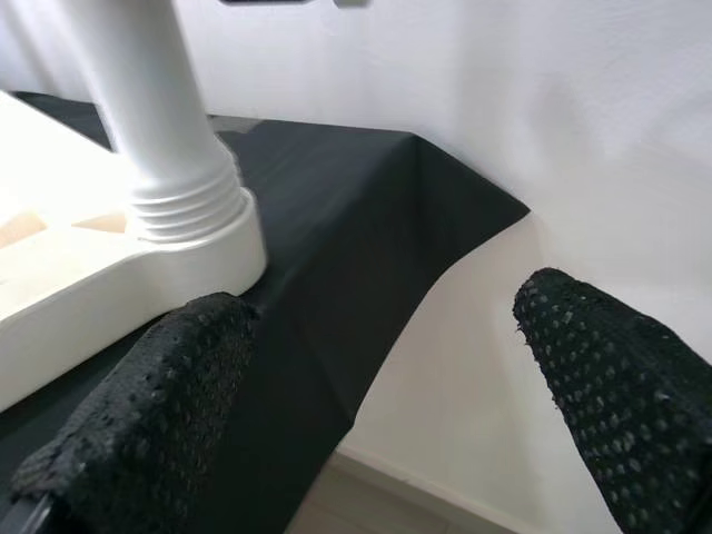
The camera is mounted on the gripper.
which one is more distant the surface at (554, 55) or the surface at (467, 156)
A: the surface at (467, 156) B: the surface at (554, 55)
A
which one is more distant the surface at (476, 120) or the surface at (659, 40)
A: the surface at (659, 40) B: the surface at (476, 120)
B
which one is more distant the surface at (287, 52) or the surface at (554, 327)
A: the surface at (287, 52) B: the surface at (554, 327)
A
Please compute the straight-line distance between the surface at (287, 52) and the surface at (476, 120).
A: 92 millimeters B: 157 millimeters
B
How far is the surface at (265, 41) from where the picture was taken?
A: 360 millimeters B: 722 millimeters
A
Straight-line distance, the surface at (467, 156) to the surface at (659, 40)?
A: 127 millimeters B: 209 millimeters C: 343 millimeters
A
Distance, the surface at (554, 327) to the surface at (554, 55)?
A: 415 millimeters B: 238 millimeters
B
